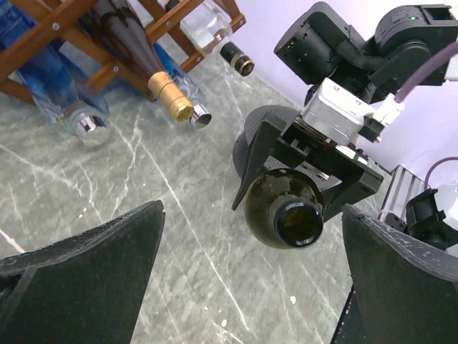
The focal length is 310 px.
Operator: Poking the blue bottle seen at (72, 107) so it drifts away from the wine bottle seen at (283, 203): left or right side, as the camera sees it? Answer in JSON.
Robot: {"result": "right"}
Operator: Suppose someone stood far beyond both objects, looking straight back toward the camera. Which would be farther from them, the blue bottle seen at (72, 107) or the wine bottle seen at (283, 203)? Answer in JSON.
Robot: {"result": "the wine bottle"}
Operator: In standard image pixel coordinates, would the check x(the wine bottle seen at (283, 203)) < x(the blue bottle seen at (72, 107)) pass? Answer in JSON.
Robot: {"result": "no"}
Operator: Pulled directly away from the camera, would the wine bottle seen at (283, 203) lead the way ahead of the blue bottle seen at (72, 107)? Answer in JSON.
Robot: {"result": "no"}
